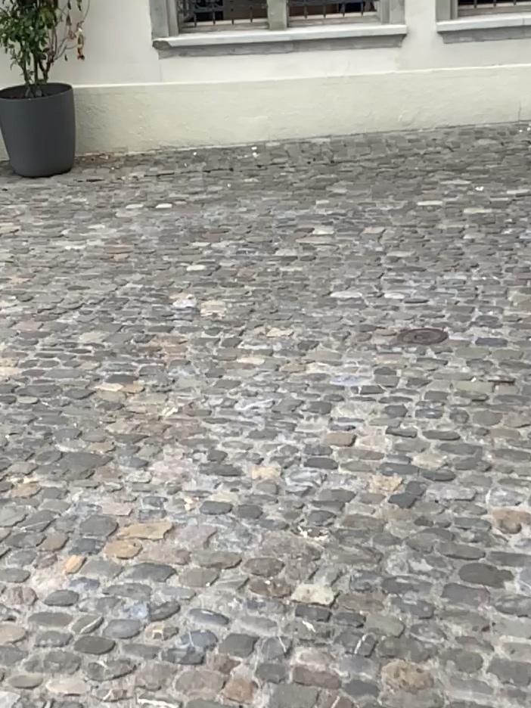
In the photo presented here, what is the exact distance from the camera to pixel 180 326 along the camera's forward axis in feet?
15.8

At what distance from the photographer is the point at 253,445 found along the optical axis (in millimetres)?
3686

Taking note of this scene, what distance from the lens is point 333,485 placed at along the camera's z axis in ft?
11.1

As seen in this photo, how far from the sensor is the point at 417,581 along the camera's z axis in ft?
9.53

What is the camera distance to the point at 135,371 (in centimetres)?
437

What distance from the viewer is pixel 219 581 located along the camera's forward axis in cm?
296

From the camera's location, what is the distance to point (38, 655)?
8.88ft

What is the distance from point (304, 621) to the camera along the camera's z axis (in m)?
2.77

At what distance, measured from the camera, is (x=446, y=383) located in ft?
13.2
